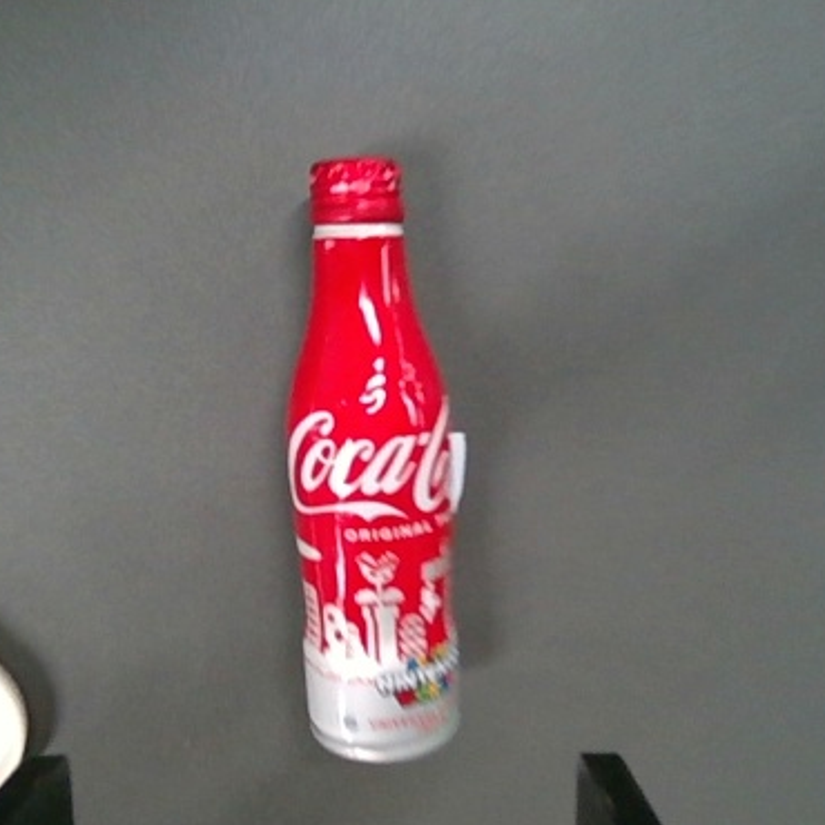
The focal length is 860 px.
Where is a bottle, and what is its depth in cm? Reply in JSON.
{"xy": [375, 453], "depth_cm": 24.8}
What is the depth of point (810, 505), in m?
0.32
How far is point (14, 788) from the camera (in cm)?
12.7
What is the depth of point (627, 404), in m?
0.30
